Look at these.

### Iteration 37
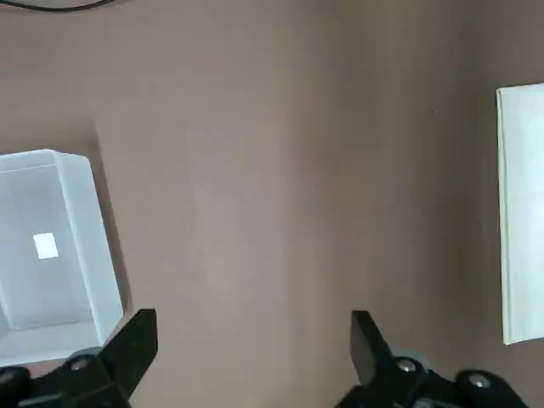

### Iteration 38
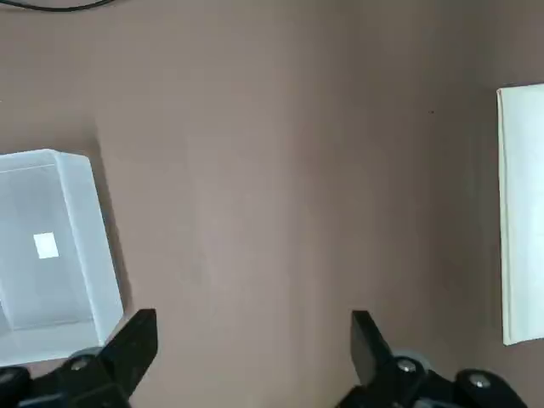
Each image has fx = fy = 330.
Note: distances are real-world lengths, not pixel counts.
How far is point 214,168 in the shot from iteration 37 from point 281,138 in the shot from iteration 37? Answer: 12.6 cm
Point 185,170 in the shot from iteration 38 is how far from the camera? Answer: 57.1 cm
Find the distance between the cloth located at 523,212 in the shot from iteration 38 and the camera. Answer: 58.6 cm
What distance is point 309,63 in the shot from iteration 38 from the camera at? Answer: 54.7 cm
